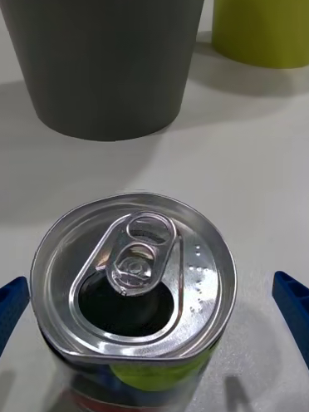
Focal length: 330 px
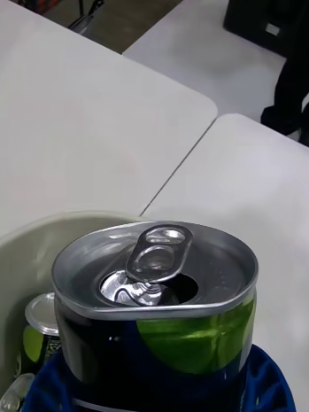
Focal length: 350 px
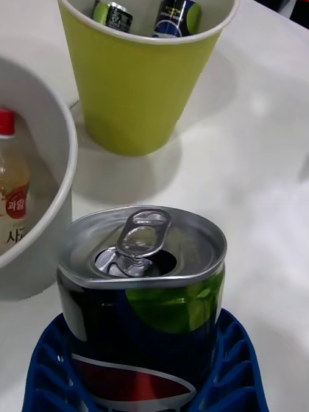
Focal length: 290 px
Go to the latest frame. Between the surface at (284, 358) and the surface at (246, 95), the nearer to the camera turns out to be the surface at (284, 358).
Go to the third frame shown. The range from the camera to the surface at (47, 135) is 11.2 inches.
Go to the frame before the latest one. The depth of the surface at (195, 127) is 24.8 inches.
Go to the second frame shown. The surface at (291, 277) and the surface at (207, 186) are 7.4 inches apart.
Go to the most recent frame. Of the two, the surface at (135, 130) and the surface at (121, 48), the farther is the surface at (135, 130).
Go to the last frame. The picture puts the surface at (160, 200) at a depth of 18.1 inches.
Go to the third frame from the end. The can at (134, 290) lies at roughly 3.2 inches from the camera.
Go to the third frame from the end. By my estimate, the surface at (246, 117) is 13.3 inches from the camera.
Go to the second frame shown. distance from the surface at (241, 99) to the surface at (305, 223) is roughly 55.3 inches
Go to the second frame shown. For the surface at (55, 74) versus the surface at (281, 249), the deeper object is the surface at (55, 74).
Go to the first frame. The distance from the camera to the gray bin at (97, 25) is 8.7 inches.
